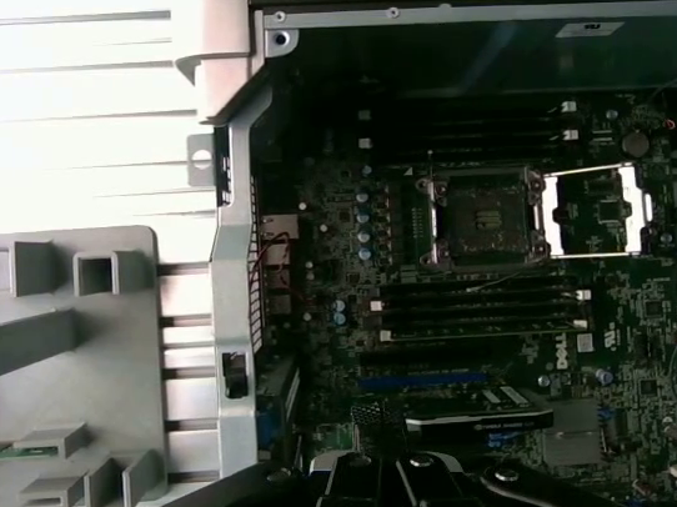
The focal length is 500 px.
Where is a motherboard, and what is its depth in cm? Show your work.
Location: (467, 265)
Edges: (462, 108), (476, 459)
Span in pixels = sqrt((476 - 462)^2 + (459 - 108)^2) = 351 px
Physical span ≈ 25.6 cm
Depth = focal length * physical span / span in pixels = 500 * 25.6 / 351 = 36.5 cm
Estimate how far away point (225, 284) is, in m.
0.211
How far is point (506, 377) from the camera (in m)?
0.362
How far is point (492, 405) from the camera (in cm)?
30.0
